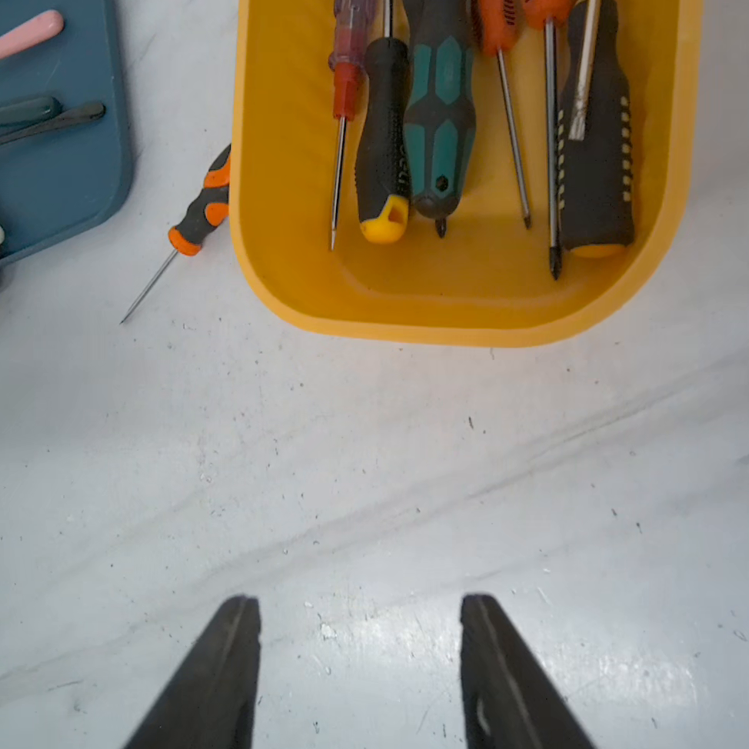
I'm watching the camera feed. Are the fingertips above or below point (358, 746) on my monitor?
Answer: Above.
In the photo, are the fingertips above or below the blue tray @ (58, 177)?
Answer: Below.
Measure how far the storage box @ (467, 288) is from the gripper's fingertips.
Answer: Approx. 16.3 centimeters.
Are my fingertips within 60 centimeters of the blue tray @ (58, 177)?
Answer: Yes.
